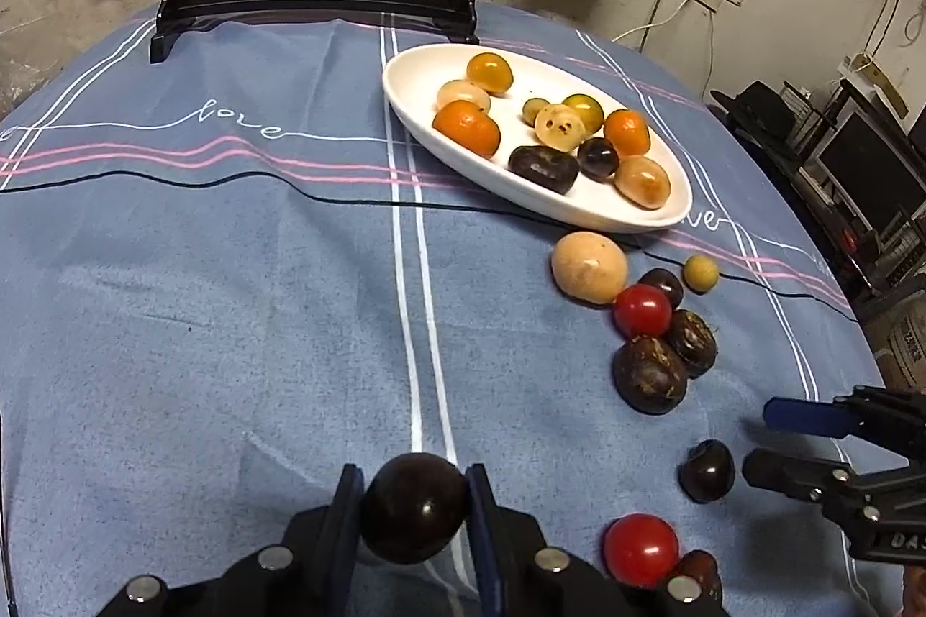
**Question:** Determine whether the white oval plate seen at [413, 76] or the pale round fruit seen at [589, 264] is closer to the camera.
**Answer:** The pale round fruit.

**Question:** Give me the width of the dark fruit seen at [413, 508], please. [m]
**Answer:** About 0.025 metres.

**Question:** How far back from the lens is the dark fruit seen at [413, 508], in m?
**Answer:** About 0.104 metres.

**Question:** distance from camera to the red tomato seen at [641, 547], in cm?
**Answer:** About 14.5 centimetres.

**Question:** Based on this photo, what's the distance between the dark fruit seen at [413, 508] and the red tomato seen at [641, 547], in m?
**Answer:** About 0.105 metres.

